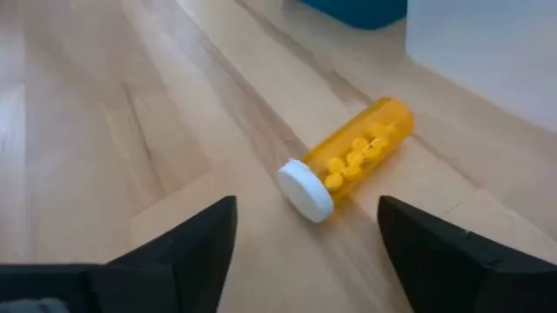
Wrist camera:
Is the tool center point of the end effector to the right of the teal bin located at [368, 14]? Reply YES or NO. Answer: NO
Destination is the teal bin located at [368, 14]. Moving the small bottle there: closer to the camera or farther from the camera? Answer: farther
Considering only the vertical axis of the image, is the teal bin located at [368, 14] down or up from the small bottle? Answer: up
